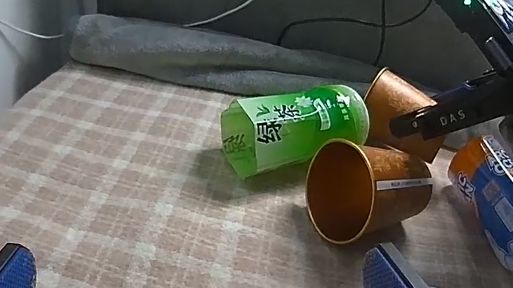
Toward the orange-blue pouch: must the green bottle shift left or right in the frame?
Right.
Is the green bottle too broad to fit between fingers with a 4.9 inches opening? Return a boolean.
False
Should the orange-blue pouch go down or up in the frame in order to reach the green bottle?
Up.
